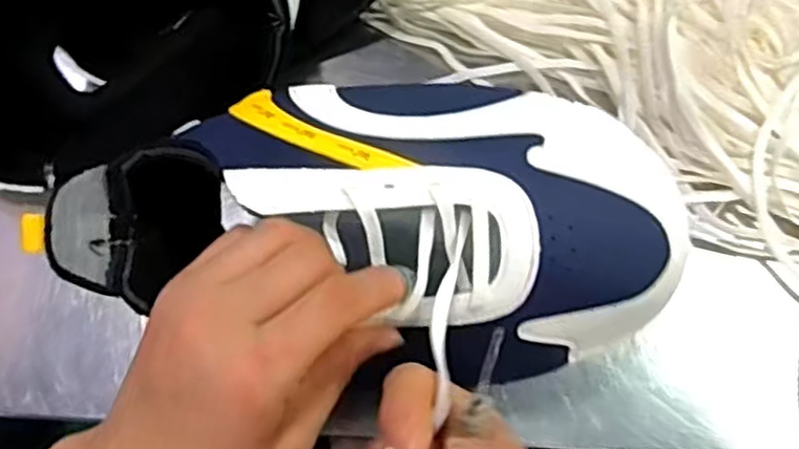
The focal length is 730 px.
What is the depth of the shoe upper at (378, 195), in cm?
30.9
